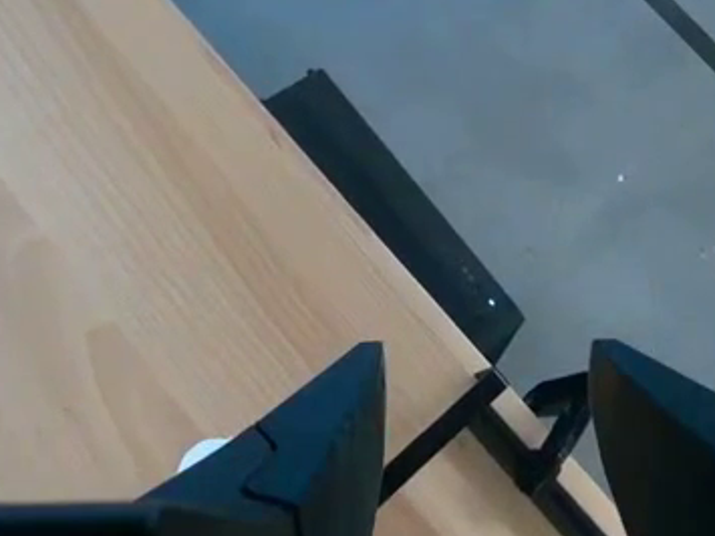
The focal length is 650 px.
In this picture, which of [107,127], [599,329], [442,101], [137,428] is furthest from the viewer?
[442,101]

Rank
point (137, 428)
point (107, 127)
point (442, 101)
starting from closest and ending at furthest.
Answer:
point (137, 428), point (107, 127), point (442, 101)

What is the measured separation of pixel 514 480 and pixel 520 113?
3.909ft

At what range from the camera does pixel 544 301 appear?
1375 millimetres

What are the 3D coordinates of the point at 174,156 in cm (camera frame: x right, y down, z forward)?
(-9.2, -5.7, 34.4)

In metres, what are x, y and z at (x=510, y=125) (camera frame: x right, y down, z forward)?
(0.360, -0.331, 1.482)

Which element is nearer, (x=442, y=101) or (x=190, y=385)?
(x=190, y=385)

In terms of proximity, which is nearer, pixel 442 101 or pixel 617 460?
pixel 617 460

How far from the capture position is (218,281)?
1.080ft

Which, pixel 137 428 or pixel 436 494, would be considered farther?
pixel 436 494

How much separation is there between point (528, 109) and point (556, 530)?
1220mm

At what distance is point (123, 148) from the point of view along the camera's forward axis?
34.3 cm

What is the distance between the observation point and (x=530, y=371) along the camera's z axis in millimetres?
1330

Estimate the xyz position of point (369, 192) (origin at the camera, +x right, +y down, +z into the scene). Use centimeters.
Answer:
(2.0, -10.4, 90.2)

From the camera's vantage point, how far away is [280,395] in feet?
1.040

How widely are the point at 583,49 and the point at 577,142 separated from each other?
26.3 cm

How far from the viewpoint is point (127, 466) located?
0.303 meters

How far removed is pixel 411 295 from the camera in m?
0.338

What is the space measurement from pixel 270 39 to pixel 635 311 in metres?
1.013

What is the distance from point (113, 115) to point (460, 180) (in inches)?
45.03

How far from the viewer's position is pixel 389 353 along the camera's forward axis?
32.6cm

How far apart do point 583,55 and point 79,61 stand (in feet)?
4.794

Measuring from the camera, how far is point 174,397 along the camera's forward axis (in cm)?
31.3
